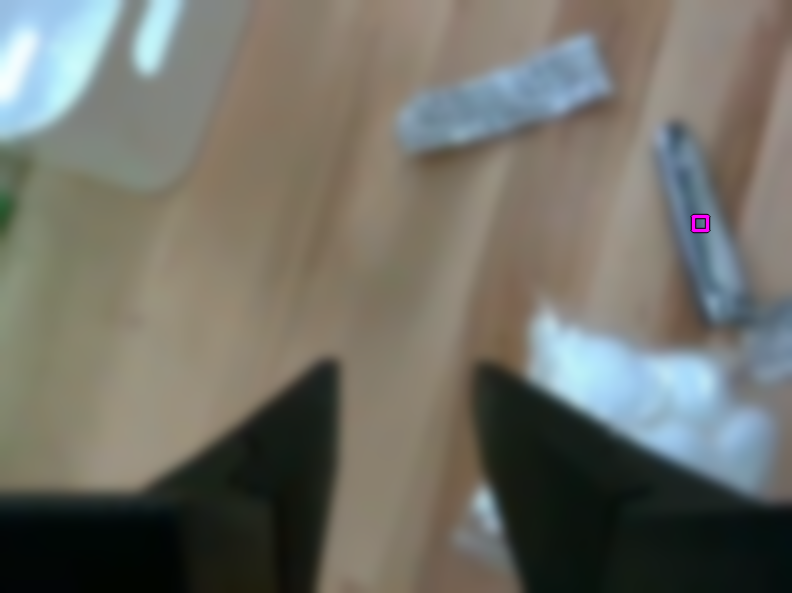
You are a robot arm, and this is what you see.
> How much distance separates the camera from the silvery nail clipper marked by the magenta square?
0.193 m
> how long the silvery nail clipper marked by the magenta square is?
0.078 m
